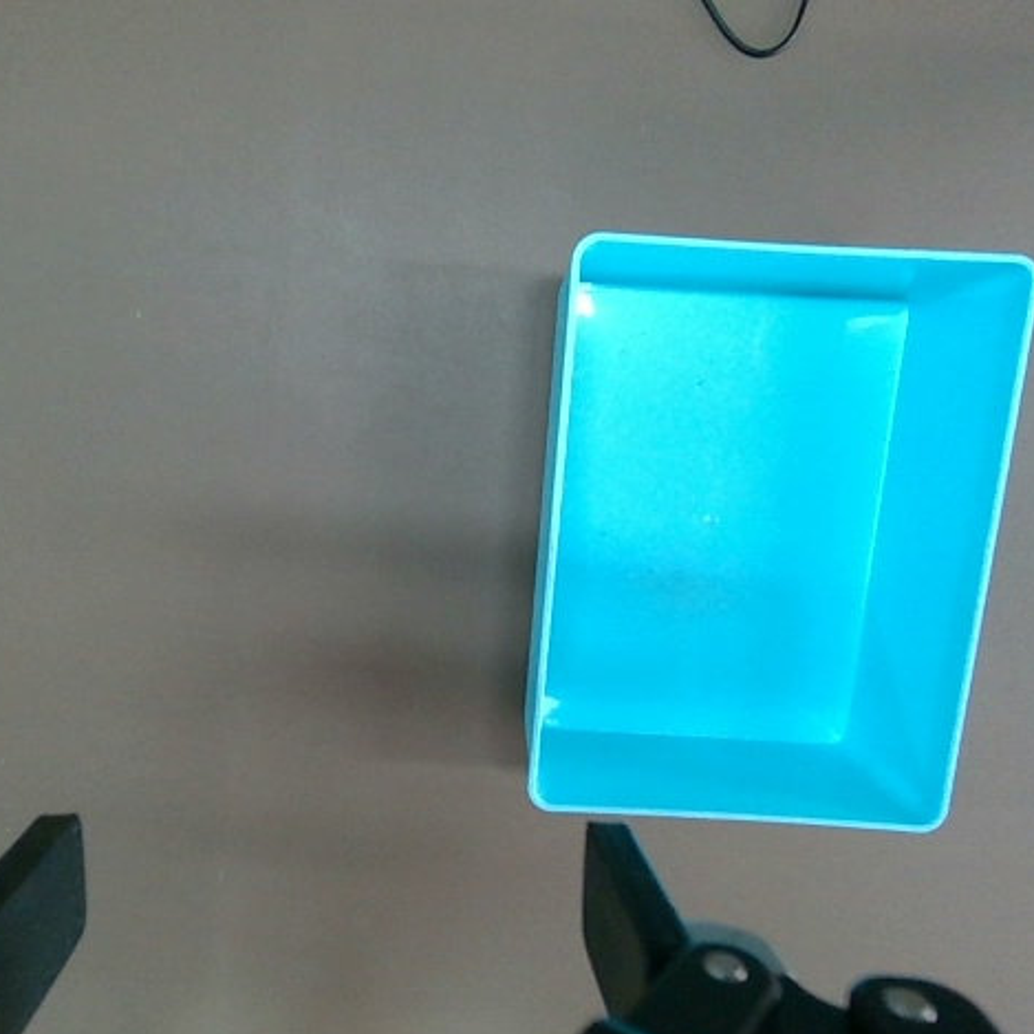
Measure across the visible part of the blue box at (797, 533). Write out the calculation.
Physical span ≈ 24.6 cm
Edge pixels: (542, 514), (993, 549)
Apparent span = √((993 − 542)² + (549 − 514)²) = 452 px
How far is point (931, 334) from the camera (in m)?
0.511
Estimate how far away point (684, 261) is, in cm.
47.5
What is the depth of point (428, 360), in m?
0.548
